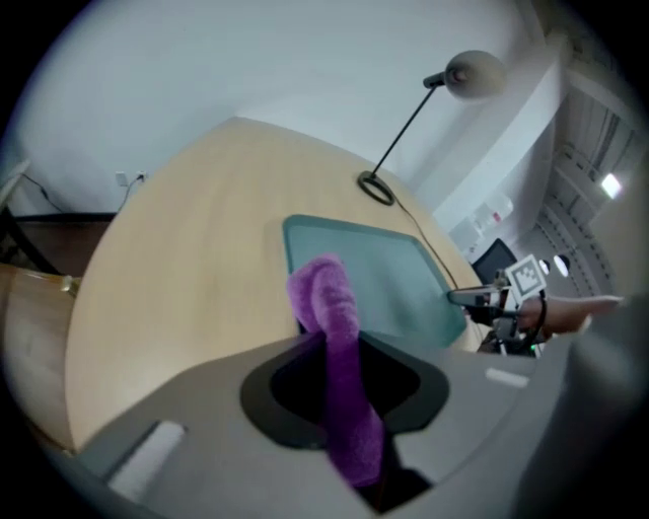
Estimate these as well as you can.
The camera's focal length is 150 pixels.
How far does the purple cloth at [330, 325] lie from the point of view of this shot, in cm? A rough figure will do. 10
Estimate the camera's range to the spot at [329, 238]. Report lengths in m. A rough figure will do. 0.24
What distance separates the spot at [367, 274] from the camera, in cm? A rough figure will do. 22
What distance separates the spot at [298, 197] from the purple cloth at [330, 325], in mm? 245
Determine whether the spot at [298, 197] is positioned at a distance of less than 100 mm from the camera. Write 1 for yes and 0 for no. 0
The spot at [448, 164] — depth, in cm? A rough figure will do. 79
